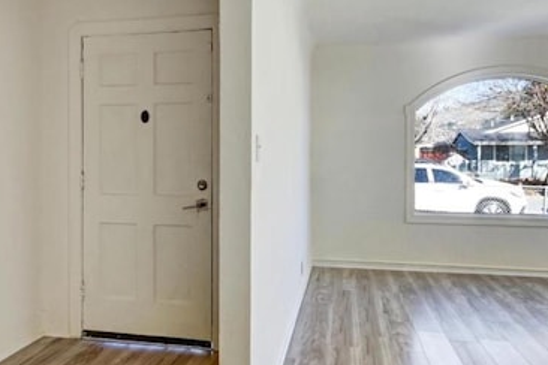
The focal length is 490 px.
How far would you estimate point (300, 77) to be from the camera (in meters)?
4.09

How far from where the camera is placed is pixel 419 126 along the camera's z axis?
5.59 metres

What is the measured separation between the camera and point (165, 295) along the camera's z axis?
3236mm

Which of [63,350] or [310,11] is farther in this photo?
[310,11]

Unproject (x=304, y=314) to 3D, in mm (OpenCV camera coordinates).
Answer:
(227, 1043, 3994)

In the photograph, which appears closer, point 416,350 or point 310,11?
point 416,350

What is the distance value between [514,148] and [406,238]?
1492 millimetres

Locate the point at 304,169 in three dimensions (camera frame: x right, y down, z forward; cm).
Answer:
(27, -13, 461)

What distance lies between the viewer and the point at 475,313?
4.19m

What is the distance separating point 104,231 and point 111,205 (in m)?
0.19

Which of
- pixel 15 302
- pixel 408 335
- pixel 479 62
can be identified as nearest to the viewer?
pixel 15 302

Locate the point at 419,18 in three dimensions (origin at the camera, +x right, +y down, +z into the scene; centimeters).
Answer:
(130, -149, 445)

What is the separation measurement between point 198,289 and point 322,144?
2869 millimetres

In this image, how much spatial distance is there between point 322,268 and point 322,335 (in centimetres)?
205

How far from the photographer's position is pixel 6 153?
9.58 feet

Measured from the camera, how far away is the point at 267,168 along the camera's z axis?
242cm

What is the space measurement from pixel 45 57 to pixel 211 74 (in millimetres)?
1224

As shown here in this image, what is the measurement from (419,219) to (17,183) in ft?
13.6

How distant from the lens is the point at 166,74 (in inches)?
123

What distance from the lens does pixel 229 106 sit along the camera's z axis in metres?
1.99

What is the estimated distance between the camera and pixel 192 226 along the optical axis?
10.5ft

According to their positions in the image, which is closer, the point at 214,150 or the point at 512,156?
the point at 214,150

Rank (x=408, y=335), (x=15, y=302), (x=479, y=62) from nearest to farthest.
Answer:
(x=15, y=302) → (x=408, y=335) → (x=479, y=62)
